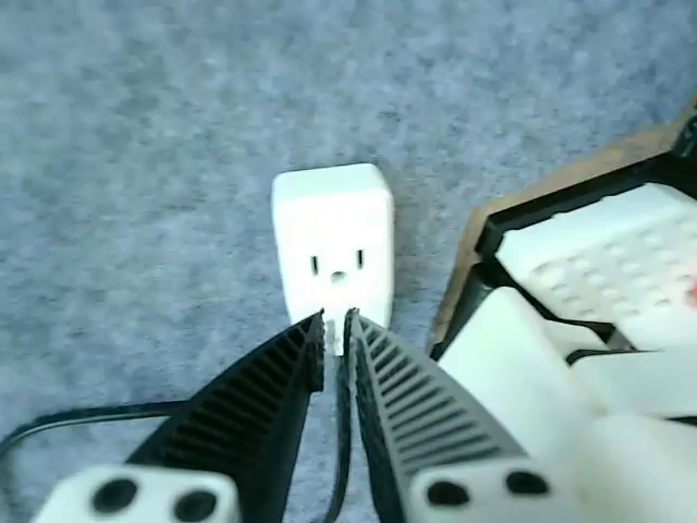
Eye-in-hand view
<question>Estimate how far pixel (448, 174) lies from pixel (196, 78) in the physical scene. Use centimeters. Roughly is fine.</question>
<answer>It's about 8 cm.</answer>
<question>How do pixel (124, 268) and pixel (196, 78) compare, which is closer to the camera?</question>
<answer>Closer: pixel (196, 78)</answer>
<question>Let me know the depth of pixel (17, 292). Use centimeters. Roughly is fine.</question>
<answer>Somewhere near 15 cm.</answer>
